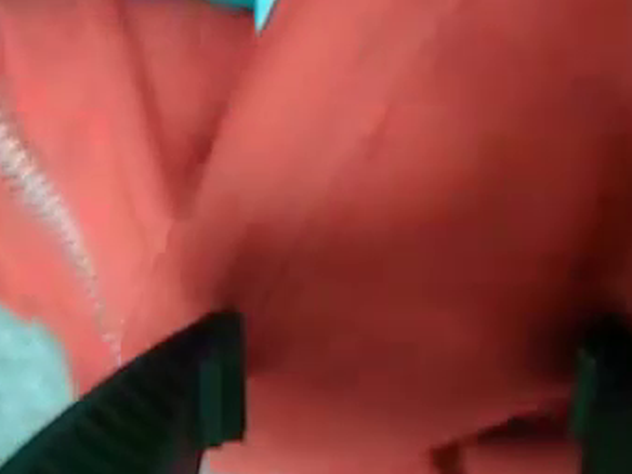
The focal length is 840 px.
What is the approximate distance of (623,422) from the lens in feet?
0.333

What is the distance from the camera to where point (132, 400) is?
10.7 cm

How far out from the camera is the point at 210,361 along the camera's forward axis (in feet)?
0.382

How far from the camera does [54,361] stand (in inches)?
6.72

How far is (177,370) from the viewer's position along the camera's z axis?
11.4cm

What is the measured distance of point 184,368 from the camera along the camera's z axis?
0.115 m

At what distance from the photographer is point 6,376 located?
0.172m

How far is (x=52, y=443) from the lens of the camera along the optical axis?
9.8 centimetres
